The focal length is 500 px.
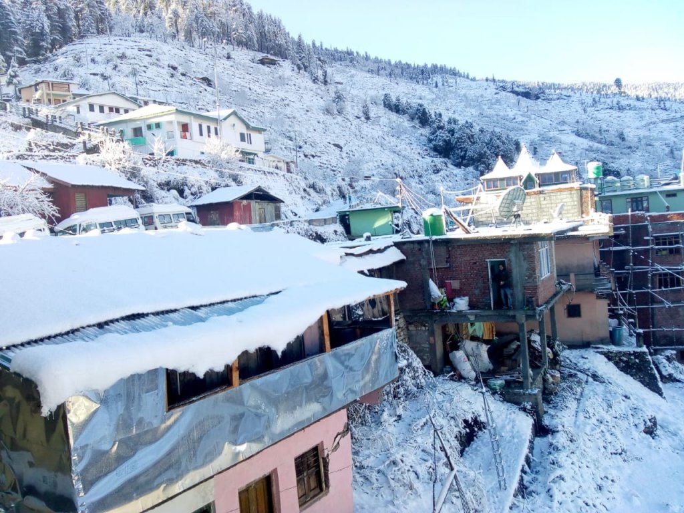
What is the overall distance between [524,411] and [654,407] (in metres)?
8.06

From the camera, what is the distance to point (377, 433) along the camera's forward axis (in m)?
12.6

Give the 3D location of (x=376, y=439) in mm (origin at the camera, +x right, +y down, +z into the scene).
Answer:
(857, 4553, 12414)

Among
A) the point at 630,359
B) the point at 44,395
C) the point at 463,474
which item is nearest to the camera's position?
the point at 44,395

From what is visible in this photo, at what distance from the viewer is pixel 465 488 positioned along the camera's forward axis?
11.6m

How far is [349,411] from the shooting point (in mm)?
13016

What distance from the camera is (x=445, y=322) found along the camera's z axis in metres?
17.6

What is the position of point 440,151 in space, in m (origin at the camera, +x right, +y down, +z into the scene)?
(14.45, -15.33, 73.06)

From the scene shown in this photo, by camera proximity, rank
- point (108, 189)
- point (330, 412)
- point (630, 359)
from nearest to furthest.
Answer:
point (330, 412)
point (630, 359)
point (108, 189)

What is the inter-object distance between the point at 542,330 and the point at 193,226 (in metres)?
12.9

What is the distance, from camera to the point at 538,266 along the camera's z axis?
672 inches

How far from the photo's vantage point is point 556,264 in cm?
2509

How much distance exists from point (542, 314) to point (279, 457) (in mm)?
11486

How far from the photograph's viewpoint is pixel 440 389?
51.4 feet

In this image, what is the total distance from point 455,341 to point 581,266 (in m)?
9.55

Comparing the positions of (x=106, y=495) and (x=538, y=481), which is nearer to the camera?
(x=106, y=495)

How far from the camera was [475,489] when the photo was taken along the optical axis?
1161 cm

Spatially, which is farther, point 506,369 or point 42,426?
point 506,369

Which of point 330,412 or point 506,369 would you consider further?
point 506,369

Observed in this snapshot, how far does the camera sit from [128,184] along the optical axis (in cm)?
3017

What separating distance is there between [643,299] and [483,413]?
2077 cm

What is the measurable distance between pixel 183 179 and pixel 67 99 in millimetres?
24100

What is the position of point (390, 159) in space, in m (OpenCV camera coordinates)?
(6.58, -13.12, 67.69)
